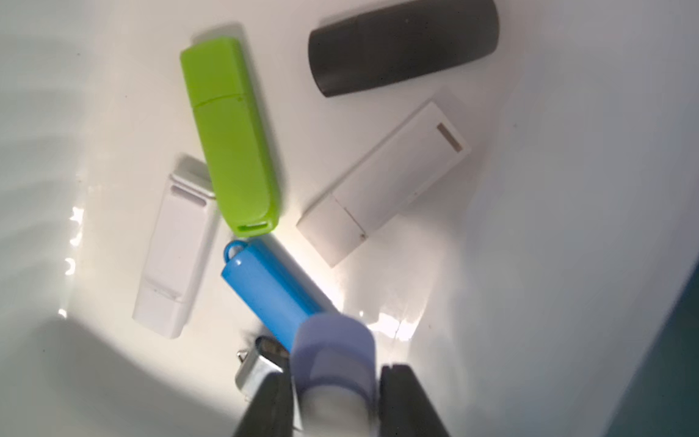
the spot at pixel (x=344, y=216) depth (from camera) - 5.3 in
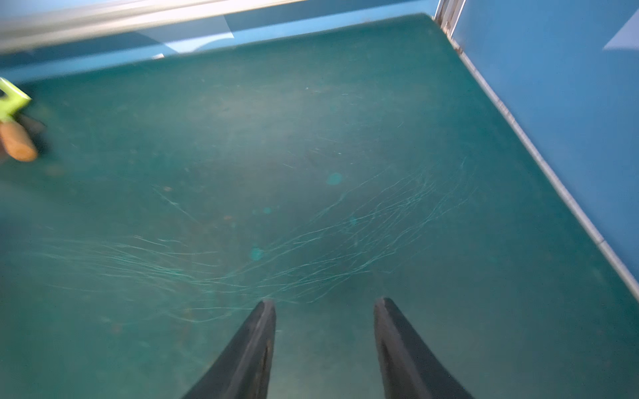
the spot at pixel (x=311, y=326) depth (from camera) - 8.2 in
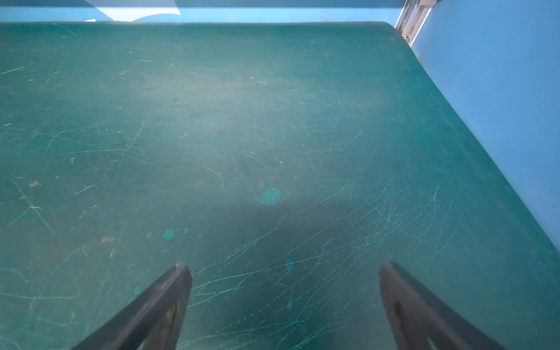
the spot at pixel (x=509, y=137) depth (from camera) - 9.4 in
